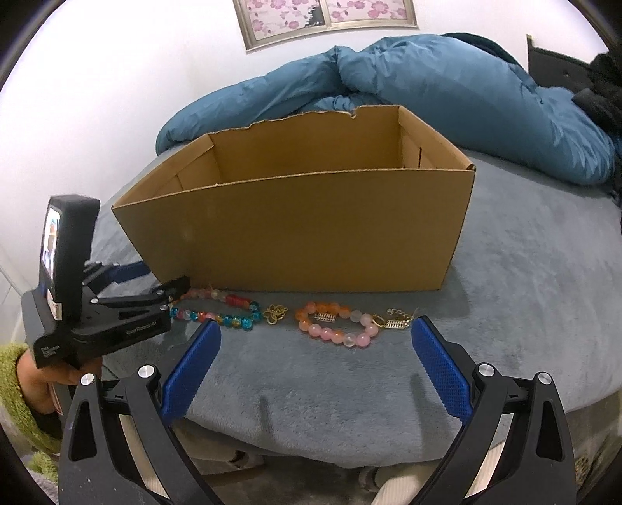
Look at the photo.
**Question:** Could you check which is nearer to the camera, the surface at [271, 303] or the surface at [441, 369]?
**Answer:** the surface at [441, 369]

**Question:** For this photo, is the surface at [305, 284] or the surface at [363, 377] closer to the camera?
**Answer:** the surface at [363, 377]

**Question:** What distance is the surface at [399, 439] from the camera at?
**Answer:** 109 mm

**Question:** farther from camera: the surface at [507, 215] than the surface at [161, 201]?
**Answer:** yes

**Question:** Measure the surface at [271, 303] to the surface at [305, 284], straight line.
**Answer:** 36 mm

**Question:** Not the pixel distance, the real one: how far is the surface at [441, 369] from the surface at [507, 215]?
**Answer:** 278 mm

